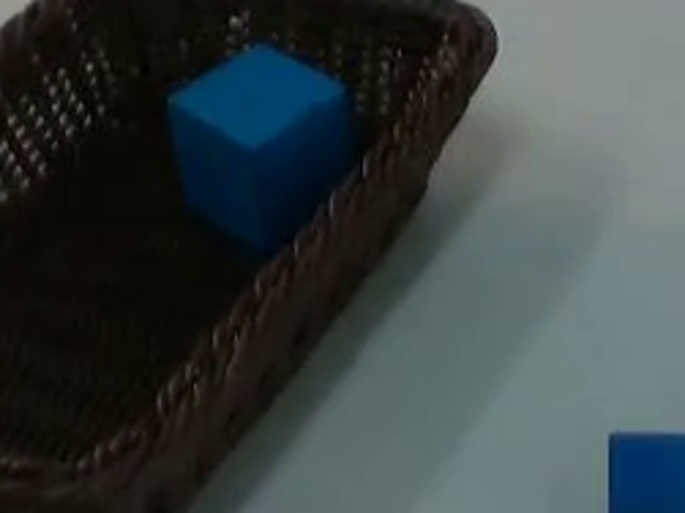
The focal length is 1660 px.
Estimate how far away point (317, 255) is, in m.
0.553
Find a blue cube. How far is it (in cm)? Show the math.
Position in the image: (263, 132)
Edges: (195, 211), (314, 69)
Span in the image = √((314 - 195)² + (211 - 69)²) = 185 px
True span ≈ 7.2 cm
Depth = focal length · true span / span in the image = 1660 · 7.2 / 185 = 64.6 cm
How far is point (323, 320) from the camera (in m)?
0.604
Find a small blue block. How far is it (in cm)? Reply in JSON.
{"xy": [650, 467], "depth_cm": 52.7}
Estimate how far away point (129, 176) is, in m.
0.690
